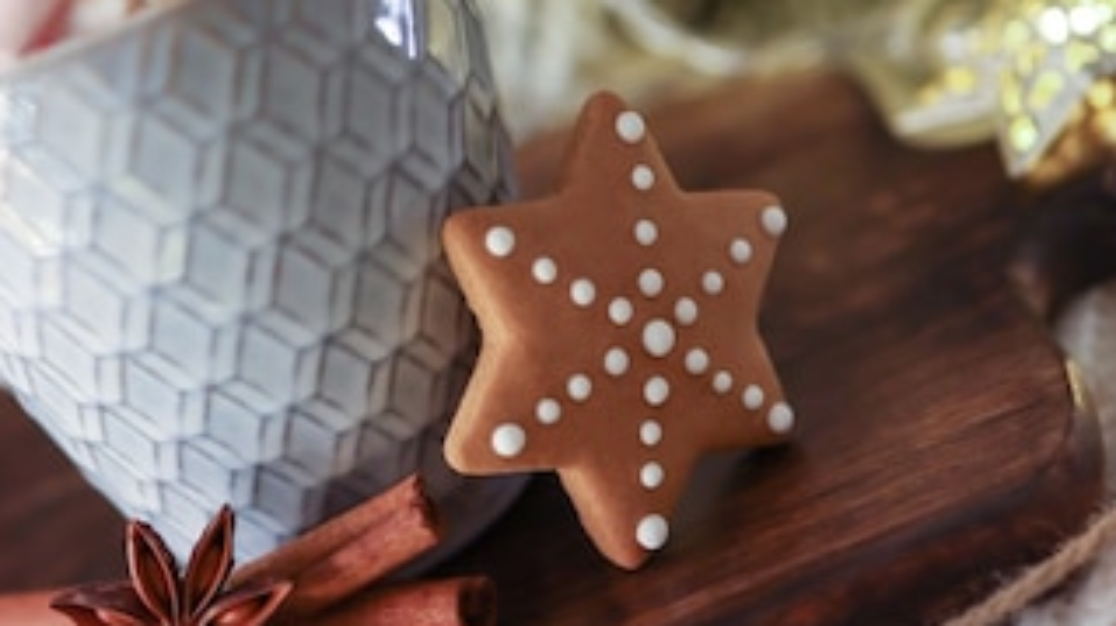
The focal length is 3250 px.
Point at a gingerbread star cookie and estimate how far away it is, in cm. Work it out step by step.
Location: (617, 330)
Edges: (606, 554), (627, 106)
Apparent span = sqrt((627 - 606)**2 + (554 - 106)**2) = 448 px
True span ~ 6.0 cm
Distance from the camera = focal length * true span / apparent span = 3250 * 6.0 / 448 = 43.5 cm
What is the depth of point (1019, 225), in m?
0.491
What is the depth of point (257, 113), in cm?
41.4
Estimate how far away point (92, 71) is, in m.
0.406
